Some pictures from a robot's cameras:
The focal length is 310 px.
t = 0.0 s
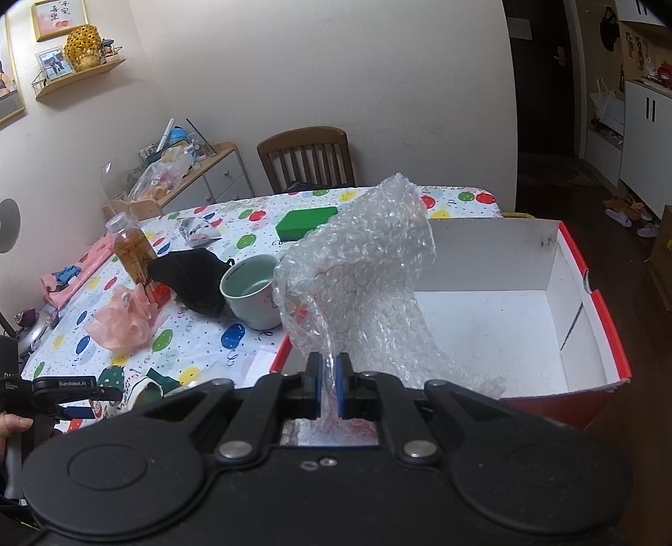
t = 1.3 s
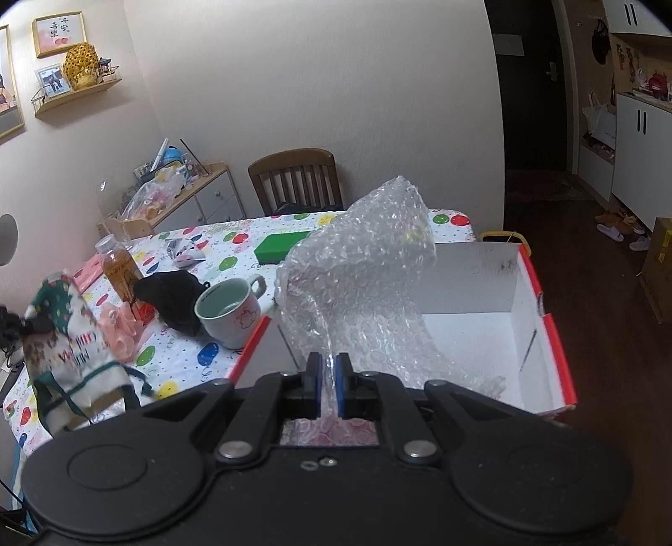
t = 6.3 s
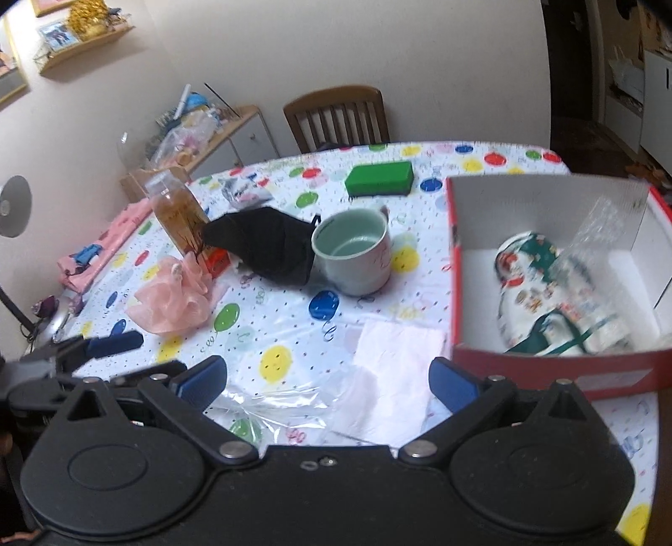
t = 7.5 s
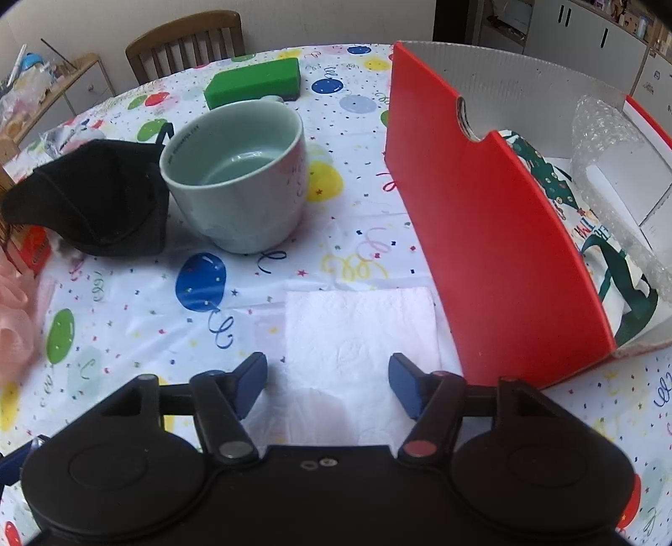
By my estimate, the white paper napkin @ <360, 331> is 16.8 centimetres from the camera.
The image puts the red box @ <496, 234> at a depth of 10.6 centimetres.
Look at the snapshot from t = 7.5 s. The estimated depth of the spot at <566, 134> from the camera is 20.9 centimetres.
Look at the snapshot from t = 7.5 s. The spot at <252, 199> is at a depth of 14.4 centimetres.
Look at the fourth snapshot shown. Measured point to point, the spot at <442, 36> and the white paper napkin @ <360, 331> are 299.9 centimetres apart.
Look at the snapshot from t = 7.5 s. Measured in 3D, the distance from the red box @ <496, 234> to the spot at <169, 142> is 17.7 centimetres.
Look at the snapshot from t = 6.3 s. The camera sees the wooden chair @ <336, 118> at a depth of 115.9 centimetres.
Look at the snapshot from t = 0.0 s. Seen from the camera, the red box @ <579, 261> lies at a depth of 22.3 centimetres.
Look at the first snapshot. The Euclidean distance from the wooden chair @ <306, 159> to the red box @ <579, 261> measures 123.3 centimetres.
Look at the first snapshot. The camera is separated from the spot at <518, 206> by 169.5 centimetres.
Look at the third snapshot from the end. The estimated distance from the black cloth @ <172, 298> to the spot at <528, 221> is 205.8 centimetres.
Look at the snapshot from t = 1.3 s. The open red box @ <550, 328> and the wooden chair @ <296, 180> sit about 128.1 centimetres from each other.
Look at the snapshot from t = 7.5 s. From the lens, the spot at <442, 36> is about 194.8 centimetres away.
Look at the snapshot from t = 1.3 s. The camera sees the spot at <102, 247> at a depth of 43.9 centimetres.
